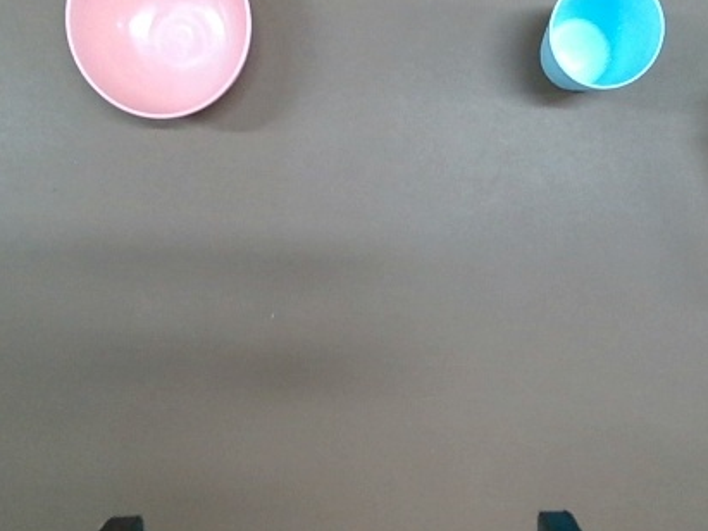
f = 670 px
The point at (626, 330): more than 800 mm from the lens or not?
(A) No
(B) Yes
A
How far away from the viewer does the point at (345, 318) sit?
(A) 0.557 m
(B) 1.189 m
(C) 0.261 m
A
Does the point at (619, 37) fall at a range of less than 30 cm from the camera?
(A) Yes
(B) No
B
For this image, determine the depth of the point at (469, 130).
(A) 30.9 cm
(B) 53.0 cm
B
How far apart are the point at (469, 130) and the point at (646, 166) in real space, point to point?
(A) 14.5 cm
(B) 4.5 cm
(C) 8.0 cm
A
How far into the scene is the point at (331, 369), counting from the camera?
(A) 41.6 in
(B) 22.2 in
B
